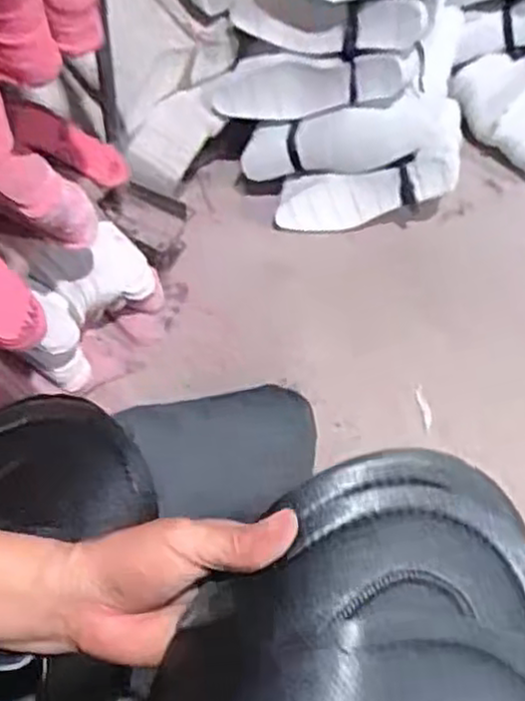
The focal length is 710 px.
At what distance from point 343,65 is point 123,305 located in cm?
46.2

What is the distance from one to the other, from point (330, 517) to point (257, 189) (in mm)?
1028

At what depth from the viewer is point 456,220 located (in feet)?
4.287

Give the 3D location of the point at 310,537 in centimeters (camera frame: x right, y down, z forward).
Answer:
(2.2, 8.7, 32.1)

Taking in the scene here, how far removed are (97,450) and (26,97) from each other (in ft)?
2.415

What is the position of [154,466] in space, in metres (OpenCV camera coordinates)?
(-0.072, 0.078, 0.463)

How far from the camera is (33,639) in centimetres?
32.5

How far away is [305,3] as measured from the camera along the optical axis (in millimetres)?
1109

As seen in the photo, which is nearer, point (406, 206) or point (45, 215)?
point (45, 215)

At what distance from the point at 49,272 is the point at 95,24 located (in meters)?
0.335

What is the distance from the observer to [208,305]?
115.2 centimetres

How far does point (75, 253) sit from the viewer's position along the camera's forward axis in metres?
0.987

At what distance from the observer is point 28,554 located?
12.82 inches

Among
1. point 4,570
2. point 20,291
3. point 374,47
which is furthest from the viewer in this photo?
point 374,47

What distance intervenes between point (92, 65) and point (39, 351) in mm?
377

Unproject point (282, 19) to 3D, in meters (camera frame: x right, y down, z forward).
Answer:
(0.019, -0.438, 1.130)

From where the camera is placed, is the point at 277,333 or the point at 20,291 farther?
the point at 277,333

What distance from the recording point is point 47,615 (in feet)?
1.040

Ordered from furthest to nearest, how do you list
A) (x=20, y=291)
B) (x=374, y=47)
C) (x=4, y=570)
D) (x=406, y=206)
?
(x=406, y=206) → (x=374, y=47) → (x=20, y=291) → (x=4, y=570)

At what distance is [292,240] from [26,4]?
63.1cm

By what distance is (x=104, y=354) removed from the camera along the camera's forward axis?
1.102m

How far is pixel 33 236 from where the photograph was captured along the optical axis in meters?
0.922
